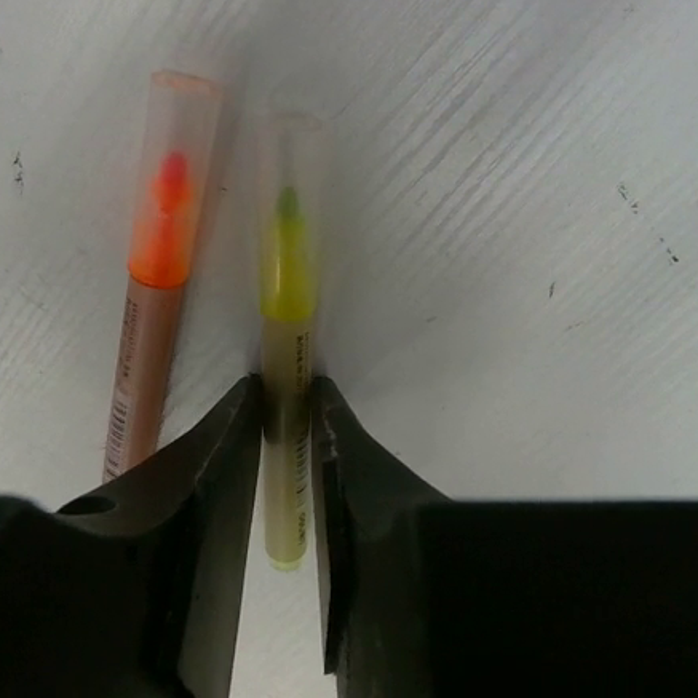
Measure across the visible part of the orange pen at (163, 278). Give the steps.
True span ≈ 1.2 cm
Edge pixels: (129, 274), (186, 282)
Span in the image = √((186 − 129)² + (282 − 274)²) = 58 px
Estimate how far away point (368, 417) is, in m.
0.15
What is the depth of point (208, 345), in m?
0.14
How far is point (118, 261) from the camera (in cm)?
13.2
